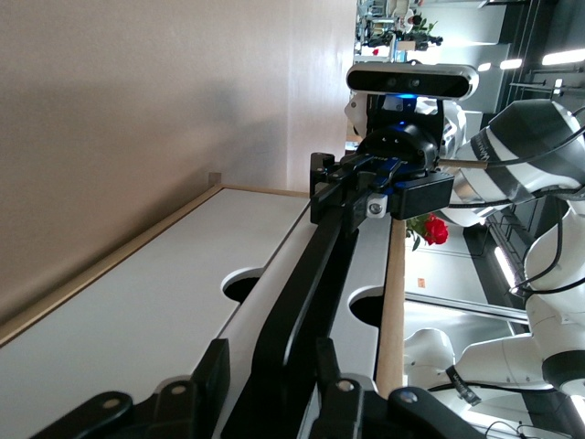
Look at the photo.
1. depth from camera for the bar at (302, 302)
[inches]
6.6
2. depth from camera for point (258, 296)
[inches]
8.7
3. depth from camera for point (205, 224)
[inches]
12.1
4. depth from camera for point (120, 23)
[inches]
9.2
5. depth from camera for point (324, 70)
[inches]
34.2
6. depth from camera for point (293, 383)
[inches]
6.1
